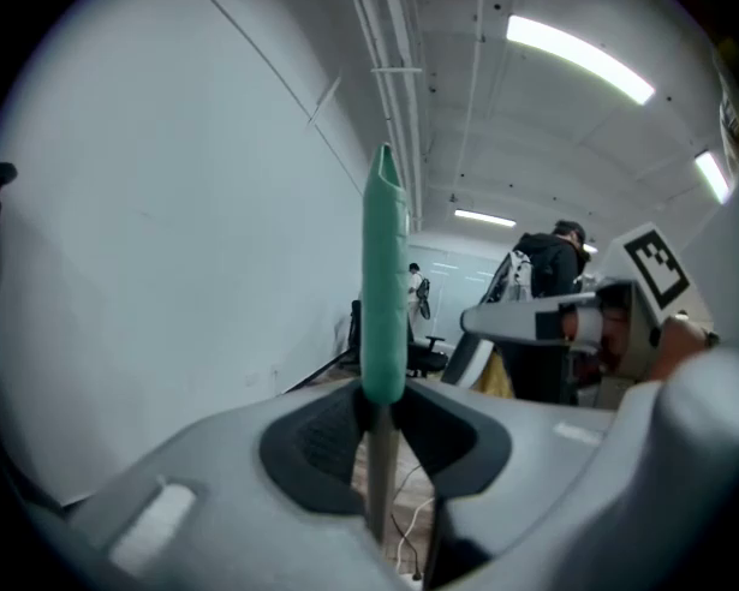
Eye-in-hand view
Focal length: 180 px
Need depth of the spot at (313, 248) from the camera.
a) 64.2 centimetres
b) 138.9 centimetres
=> b)
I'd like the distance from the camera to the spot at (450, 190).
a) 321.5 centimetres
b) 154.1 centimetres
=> a)
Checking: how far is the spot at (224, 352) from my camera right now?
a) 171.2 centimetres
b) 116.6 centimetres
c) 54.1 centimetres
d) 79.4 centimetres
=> d)
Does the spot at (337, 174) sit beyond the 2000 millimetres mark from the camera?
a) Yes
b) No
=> b)
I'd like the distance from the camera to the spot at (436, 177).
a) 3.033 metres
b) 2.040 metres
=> a)
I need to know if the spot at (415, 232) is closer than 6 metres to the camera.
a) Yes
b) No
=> a)
